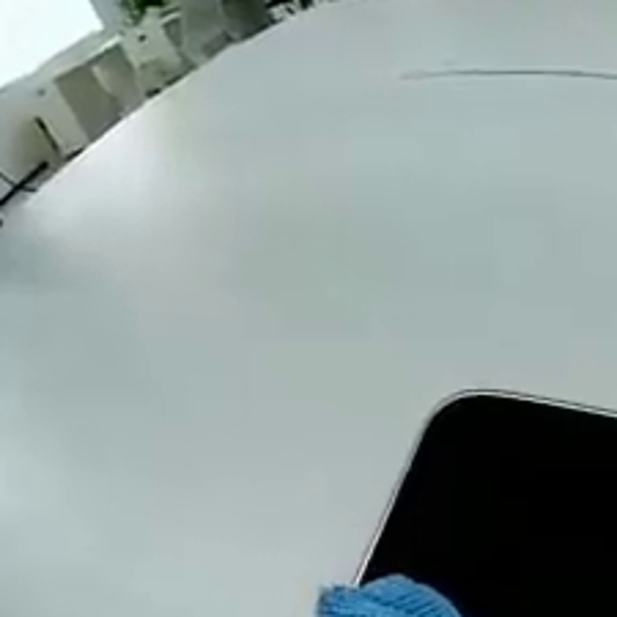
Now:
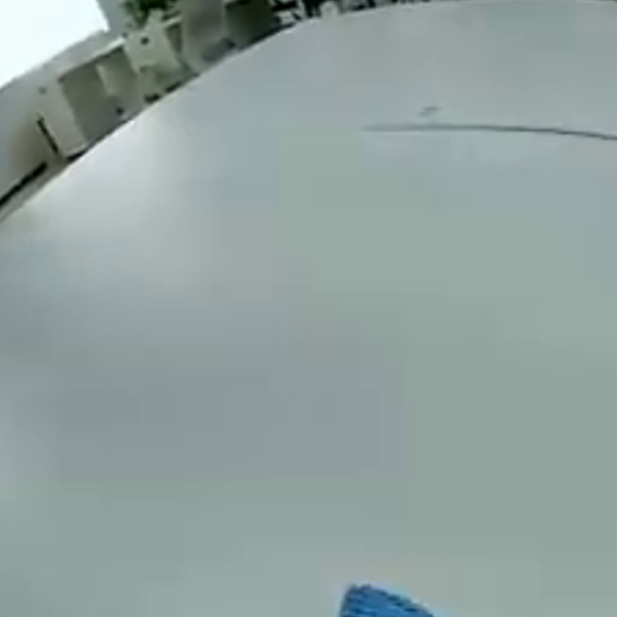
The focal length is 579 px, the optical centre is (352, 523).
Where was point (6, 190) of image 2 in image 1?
[9, 188]
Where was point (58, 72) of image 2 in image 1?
[55, 74]
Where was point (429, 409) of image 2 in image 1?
[490, 228]
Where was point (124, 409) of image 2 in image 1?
[231, 257]
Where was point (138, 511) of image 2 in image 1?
[259, 310]
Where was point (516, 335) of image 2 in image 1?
[546, 188]
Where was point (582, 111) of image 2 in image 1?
[578, 61]
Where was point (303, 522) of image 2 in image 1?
[405, 293]
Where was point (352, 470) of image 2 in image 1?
[438, 263]
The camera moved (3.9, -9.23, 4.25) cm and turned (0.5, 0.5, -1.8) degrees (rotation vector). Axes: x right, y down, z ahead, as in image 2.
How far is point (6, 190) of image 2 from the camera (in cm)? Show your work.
Match in image 1: (9, 188)
Lens distortion: too large to triangulate
Depth ≈ 324.5 cm
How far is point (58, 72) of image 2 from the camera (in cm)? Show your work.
Match in image 1: (55, 74)
Lens distortion: too large to triangulate
Depth ≈ 280.8 cm
